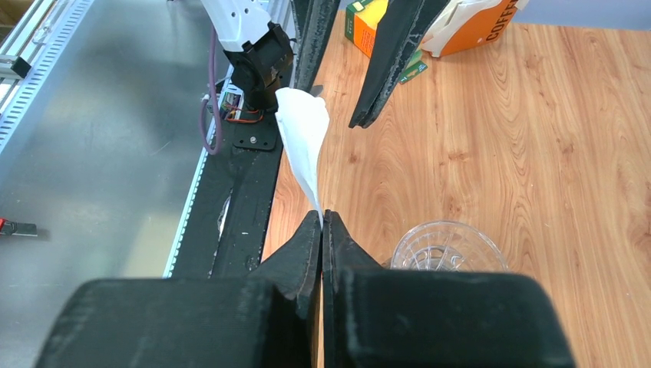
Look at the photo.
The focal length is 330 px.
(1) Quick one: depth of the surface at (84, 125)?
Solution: roughly 566 mm
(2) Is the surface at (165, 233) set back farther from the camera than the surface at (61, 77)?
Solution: nope
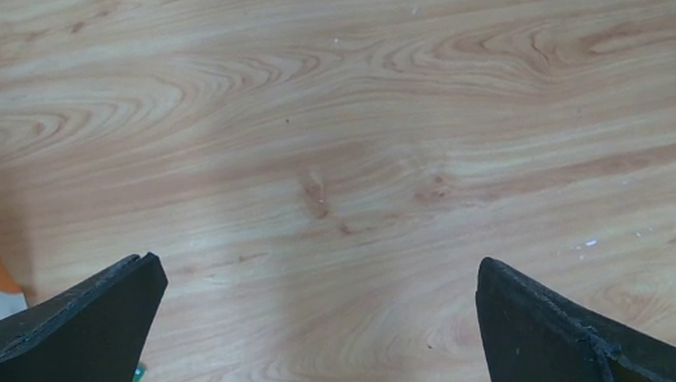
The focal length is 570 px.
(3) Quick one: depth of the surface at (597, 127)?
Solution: roughly 441 mm
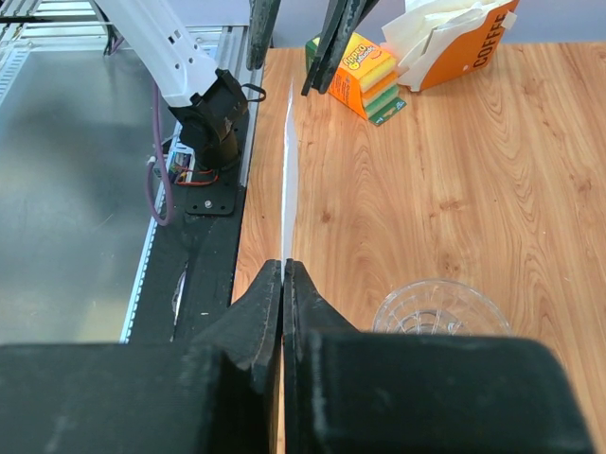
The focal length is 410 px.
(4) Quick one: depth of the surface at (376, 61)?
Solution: roughly 595 mm
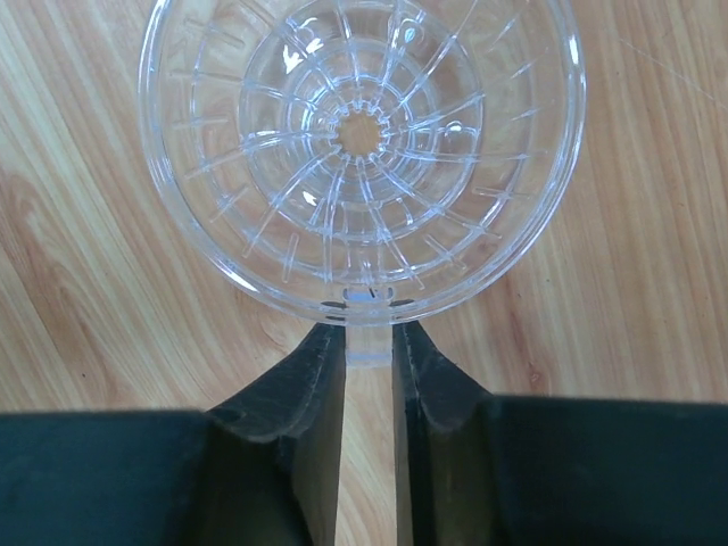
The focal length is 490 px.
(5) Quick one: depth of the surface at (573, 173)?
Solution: roughly 199 mm
